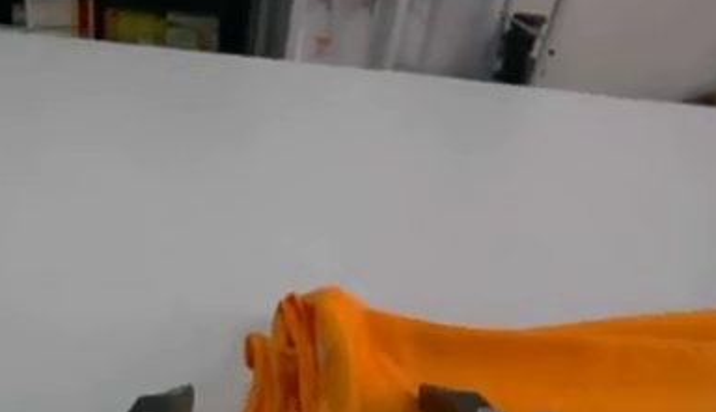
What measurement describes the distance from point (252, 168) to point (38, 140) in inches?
5.62

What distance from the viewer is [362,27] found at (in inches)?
62.52

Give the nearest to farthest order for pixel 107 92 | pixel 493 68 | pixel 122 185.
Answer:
pixel 122 185, pixel 107 92, pixel 493 68

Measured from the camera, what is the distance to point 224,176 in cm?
39.6

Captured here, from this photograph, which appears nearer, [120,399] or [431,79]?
[120,399]

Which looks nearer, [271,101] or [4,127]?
[4,127]

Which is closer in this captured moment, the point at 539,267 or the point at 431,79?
the point at 539,267

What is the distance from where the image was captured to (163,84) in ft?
1.694

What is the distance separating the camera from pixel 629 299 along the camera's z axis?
1.206 feet

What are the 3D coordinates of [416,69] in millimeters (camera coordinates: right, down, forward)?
(178, -429, 2039)

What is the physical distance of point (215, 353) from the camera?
0.835 feet

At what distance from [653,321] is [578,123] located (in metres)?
0.339

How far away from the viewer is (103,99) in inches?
18.30

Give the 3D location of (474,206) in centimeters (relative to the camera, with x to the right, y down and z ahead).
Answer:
(7.7, 0.1, 43.3)

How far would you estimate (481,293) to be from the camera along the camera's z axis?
34.1 cm

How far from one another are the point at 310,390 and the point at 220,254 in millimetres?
105

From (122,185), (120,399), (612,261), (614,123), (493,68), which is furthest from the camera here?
(493,68)

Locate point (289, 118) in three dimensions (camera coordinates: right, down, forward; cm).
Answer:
(-5.7, -7.0, 50.3)

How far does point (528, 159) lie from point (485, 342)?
0.269 m

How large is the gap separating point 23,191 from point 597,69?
216.2cm

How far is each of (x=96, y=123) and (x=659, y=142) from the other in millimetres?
517

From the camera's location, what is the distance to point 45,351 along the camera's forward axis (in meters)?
0.233

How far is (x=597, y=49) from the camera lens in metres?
2.173
